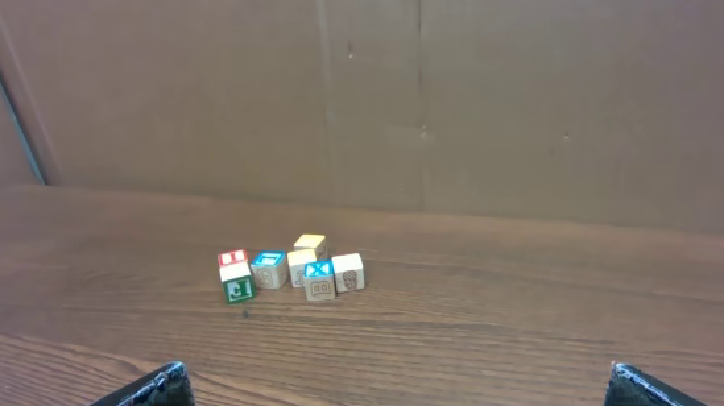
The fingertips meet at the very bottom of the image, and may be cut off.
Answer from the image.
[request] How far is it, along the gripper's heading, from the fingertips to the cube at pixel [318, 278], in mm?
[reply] 307
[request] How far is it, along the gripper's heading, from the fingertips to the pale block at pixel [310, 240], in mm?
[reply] 389
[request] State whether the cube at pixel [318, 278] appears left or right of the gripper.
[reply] left
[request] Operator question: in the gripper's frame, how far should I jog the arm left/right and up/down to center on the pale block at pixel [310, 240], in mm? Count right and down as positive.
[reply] [-105, 153]
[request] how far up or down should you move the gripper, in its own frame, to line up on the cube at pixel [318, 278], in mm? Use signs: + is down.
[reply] 157
